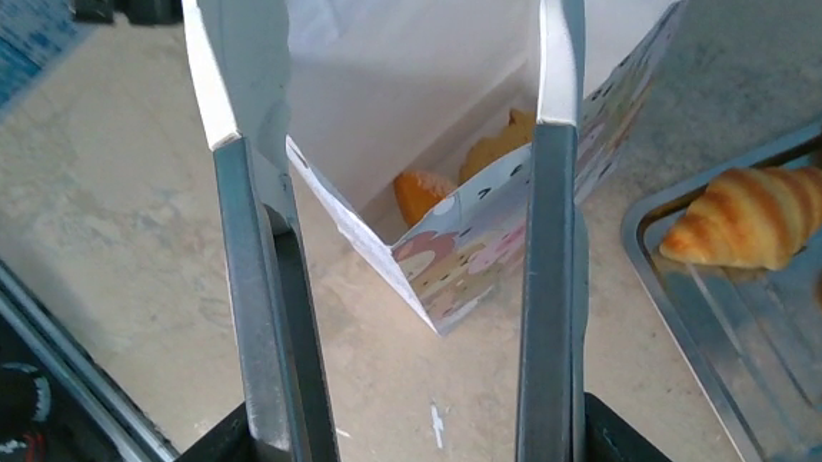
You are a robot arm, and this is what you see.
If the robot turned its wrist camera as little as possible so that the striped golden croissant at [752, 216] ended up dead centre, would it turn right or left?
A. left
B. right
B.

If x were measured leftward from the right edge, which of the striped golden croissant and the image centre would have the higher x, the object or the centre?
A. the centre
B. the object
A.

